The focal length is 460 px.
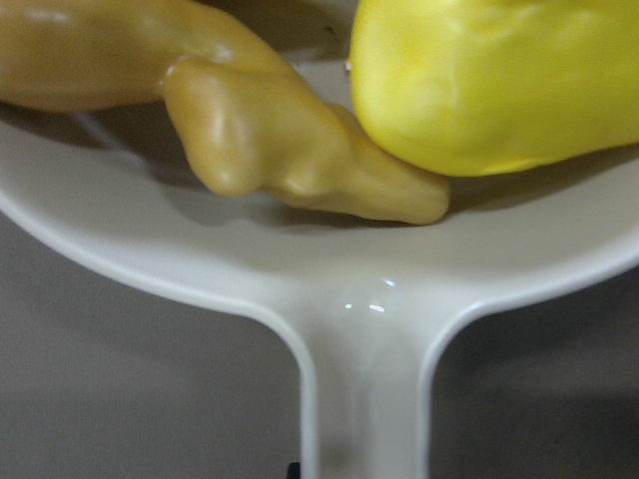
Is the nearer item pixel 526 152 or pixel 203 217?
pixel 526 152

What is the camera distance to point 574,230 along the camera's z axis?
0.125 m

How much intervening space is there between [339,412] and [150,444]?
0.288 ft

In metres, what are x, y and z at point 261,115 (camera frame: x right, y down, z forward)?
(-0.014, -0.031, 0.112)

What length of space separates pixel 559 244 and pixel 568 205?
16 millimetres

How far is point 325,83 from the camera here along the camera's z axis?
0.525 feet

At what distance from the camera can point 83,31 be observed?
0.102 m

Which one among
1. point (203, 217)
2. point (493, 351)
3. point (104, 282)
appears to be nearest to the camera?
point (203, 217)

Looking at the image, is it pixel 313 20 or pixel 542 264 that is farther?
pixel 313 20

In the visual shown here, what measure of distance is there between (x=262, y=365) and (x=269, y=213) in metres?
0.064

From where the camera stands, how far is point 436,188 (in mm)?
135

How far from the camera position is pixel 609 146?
0.118m

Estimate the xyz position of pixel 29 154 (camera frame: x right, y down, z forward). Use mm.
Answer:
(-76, -23, 121)

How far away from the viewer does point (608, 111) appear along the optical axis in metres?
0.108

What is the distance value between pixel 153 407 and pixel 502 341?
13.9 centimetres

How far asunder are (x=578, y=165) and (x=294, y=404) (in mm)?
129

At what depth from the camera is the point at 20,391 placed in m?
0.168

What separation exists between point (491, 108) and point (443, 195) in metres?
0.036

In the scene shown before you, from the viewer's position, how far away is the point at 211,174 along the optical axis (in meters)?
0.112

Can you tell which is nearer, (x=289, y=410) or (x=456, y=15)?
(x=456, y=15)

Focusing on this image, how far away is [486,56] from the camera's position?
0.324 ft

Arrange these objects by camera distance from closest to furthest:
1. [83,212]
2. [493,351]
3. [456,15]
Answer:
1. [456,15]
2. [83,212]
3. [493,351]

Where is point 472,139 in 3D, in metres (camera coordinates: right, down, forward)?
(0.036, -0.024, 0.109)
